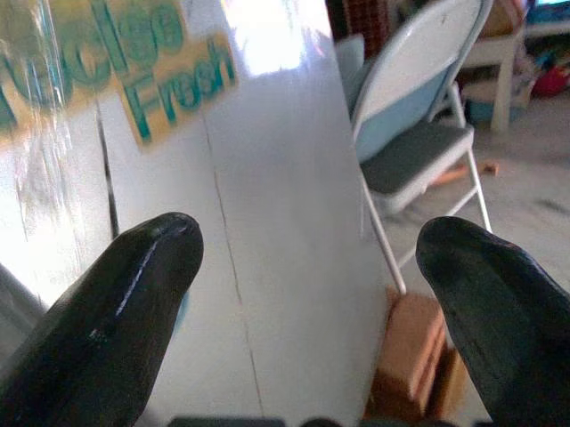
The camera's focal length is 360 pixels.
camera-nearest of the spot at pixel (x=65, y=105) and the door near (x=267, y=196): spot at pixel (x=65, y=105)
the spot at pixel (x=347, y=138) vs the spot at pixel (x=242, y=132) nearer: spot at pixel (x=242, y=132)
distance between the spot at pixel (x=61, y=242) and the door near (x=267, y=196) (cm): 18.8
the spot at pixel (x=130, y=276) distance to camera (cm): 6.6
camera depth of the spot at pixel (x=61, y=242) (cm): 19.2
